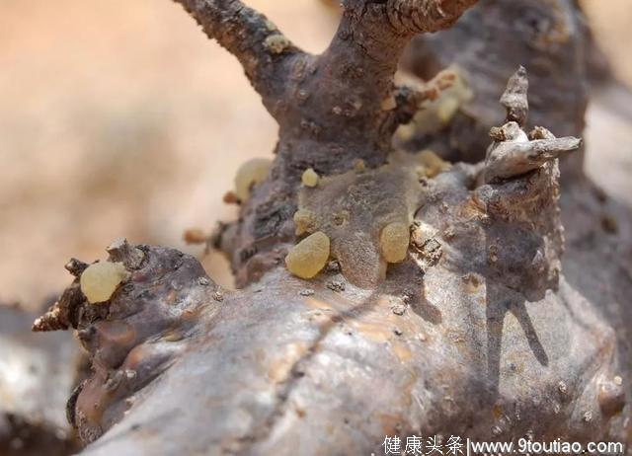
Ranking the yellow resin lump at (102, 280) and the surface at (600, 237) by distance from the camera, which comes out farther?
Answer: Comparing how far the yellow resin lump at (102, 280) and the surface at (600, 237) are from the camera, the farther is the surface at (600, 237).
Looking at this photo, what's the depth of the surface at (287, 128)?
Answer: The surface at (287, 128) appears at a camera distance of 30.1 centimetres.
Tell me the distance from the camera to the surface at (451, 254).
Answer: The depth of the surface at (451, 254) is 27.6 centimetres.
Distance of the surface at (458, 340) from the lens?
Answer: Measured from the camera, the surface at (458, 340) is 26.1 centimetres away.
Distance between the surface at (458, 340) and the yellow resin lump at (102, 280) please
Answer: The yellow resin lump at (102, 280) lies at a distance from the surface at (458, 340) of about 8.5 centimetres.
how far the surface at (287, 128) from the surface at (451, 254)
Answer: The distance from the surface at (287, 128) to the surface at (451, 254) is 6.0 centimetres.
